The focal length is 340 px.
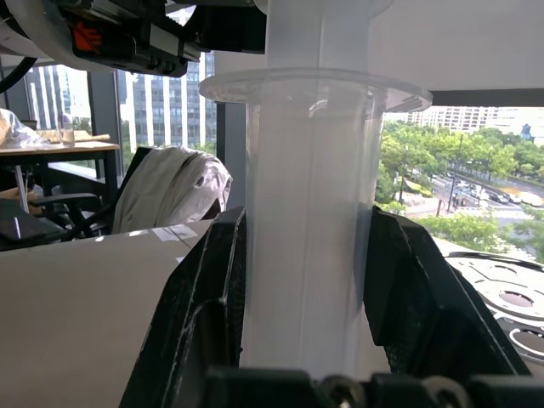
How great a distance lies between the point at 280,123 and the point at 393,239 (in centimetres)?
3.7

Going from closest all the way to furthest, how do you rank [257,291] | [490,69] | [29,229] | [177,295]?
[177,295]
[257,291]
[490,69]
[29,229]

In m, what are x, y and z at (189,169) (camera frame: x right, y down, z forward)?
(-0.244, -0.115, 1.065)

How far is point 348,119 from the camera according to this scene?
0.077m

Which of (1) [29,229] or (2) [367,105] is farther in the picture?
(1) [29,229]

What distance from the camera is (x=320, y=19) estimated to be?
7.5cm

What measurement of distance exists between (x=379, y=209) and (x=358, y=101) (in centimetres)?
2.8

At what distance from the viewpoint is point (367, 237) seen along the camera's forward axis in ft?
0.275

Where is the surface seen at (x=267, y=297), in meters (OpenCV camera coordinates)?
(0.000, 0.024, 0.088)

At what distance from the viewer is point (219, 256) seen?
6.9cm

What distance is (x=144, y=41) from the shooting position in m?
0.123

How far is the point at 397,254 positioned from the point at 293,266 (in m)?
0.025

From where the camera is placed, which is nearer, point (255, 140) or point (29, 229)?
point (255, 140)

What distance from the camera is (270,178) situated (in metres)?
0.083

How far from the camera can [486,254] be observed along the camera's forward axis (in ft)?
1.362

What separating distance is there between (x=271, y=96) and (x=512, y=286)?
38.8 centimetres

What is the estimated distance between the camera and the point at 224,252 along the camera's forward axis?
0.229ft

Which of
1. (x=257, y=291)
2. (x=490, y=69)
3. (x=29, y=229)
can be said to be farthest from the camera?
(x=29, y=229)

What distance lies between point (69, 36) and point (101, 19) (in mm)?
17

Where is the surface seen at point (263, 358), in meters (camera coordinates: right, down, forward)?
(-0.001, 0.042, 0.091)

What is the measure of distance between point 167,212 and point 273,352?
1018 millimetres

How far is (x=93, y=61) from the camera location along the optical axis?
5.12 inches
